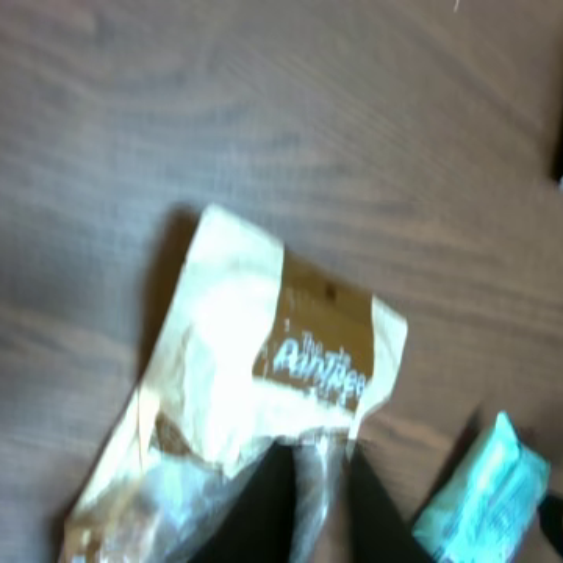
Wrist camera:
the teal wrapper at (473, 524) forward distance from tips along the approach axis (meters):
0.154
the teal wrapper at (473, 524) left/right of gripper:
right
